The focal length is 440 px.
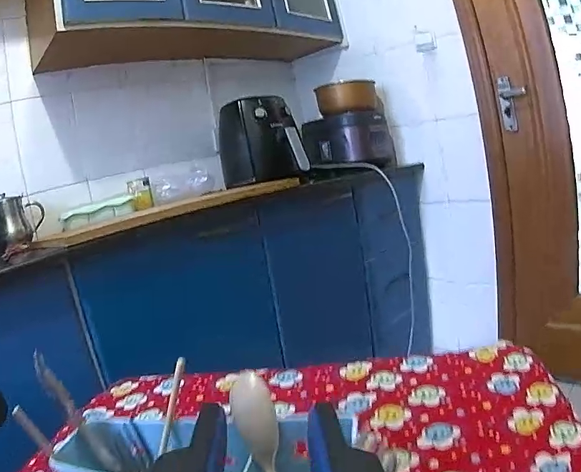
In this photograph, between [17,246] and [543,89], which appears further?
[543,89]

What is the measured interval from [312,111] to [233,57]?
16.81 inches

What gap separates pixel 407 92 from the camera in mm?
1526

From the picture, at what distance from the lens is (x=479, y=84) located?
1.319 meters

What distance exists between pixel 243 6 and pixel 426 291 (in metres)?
1.217

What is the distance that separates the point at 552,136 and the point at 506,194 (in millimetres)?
261

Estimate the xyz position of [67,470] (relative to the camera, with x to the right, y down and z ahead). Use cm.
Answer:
(-13.5, 13.8, 21.2)

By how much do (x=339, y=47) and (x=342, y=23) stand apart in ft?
0.346

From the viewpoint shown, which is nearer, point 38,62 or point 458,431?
point 458,431

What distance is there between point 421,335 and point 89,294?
1.253 meters

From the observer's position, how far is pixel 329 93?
1492 millimetres

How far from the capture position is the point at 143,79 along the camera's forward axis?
1371mm

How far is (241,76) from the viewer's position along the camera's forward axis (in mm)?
1655

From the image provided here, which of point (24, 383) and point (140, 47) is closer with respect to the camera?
point (24, 383)

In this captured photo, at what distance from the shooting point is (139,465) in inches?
10.45

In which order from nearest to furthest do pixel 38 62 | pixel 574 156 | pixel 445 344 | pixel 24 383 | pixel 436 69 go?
pixel 24 383 < pixel 38 62 < pixel 574 156 < pixel 436 69 < pixel 445 344

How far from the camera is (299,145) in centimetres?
130.0

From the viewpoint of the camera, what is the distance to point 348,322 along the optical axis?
1.293 meters

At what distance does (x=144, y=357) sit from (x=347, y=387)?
1.699ft

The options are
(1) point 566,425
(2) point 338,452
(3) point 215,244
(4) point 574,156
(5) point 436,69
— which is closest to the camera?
(2) point 338,452

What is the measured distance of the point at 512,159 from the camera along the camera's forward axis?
4.285 ft

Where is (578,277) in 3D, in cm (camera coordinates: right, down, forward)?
(95.5, 9.9, 122.5)

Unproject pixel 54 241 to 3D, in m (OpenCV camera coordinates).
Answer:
(-0.448, -0.002, 0.752)
